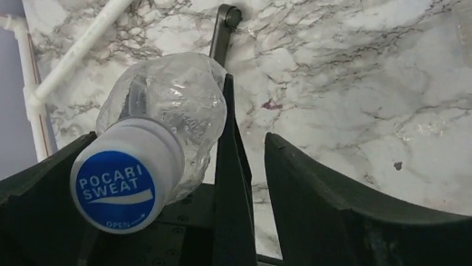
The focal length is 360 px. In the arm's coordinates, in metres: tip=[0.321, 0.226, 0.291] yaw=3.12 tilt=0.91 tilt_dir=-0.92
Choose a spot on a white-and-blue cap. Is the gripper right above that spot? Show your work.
White-and-blue cap: pixel (120, 185)
Spot straight below the gripper: (361, 69)
Error right in the picture ≈ 0.018 m (measured in the arm's xy plane; from this camera angle, the point appears left of the landing spot)
Error up in the picture ≈ 0.004 m
Picture right, in the arm's axes = (cos(yaw), sin(yaw)) = (cos(3.12), sin(3.12)) = (-1.000, 0.022)
Picture up, in the arm's axes = (-sin(yaw), cos(yaw)) = (-0.022, -1.000)
Move = error right × picture right + error up × picture up = 0.018 × (-1.000, 0.022) + 0.004 × (-0.022, -1.000) = (-0.018, -0.004) m
New position = tip + move = (0.321, 0.226) + (-0.018, -0.004) = (0.303, 0.222) m
Length of the move = √((-0.018)² + (-0.004)²) = 0.018 m
Lined up (within 0.02 m)? 0.018 < 0.02, so yes
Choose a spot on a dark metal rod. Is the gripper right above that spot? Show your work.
Dark metal rod: pixel (219, 33)
Spot straight below the gripper: (361, 69)
Error right in the picture ≈ -0.153 m
Error up in the picture ≈ 0.038 m
Picture right, in the arm's axes = (cos(yaw), sin(yaw)) = (cos(3.12), sin(3.12)) = (-1.000, 0.022)
Picture up, in the arm's axes = (-sin(yaw), cos(yaw)) = (-0.022, -1.000)
Move = error right × picture right + error up × picture up = -0.153 × (-1.000, 0.022) + 0.038 × (-0.022, -1.000) = (0.152, -0.041) m
New position = tip + move = (0.321, 0.226) + (0.152, -0.041) = (0.473, 0.185) m
Length of the move = √(0.152² + (-0.041)²) = 0.157 m
Lined up (within 0.02 m)? 0.157 ≥ 0.02, so no
